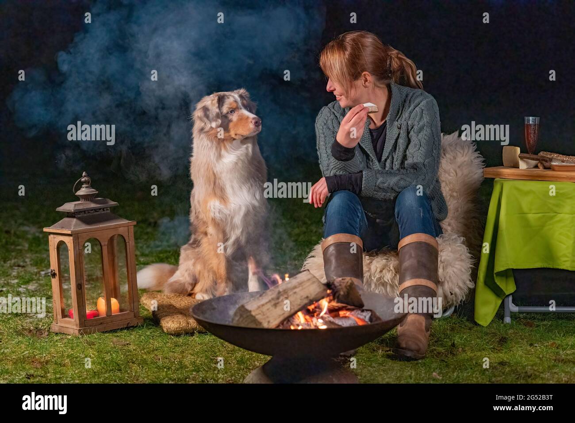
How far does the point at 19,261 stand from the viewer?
4406 millimetres

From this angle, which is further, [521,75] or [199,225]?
[521,75]

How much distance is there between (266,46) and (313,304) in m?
2.78

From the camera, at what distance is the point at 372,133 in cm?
318

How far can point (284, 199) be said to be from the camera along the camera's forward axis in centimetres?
507

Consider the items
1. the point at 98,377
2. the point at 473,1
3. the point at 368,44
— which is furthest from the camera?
the point at 473,1

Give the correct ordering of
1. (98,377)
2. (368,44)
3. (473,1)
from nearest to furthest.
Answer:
(98,377) < (368,44) < (473,1)

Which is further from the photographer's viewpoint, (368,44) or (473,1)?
(473,1)

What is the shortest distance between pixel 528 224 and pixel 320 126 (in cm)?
102

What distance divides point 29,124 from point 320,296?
3570mm

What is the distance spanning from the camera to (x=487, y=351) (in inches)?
109

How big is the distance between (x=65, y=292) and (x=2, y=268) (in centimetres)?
68

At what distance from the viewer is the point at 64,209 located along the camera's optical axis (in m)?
2.99

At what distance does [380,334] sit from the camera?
2176 millimetres

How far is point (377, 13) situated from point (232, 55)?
3.39 feet

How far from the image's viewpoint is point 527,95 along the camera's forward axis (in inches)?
187

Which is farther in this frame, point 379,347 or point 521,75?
point 521,75

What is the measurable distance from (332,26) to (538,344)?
2725mm

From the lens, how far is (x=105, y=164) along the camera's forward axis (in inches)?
198

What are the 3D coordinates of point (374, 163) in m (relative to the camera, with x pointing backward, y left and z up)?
(-3.10, -0.39, 0.22)

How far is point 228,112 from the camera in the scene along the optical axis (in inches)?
133

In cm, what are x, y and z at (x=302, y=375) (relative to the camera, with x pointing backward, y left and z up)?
(-221, -5, -53)

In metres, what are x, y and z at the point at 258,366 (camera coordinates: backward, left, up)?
(-2.65, 0.11, -0.59)
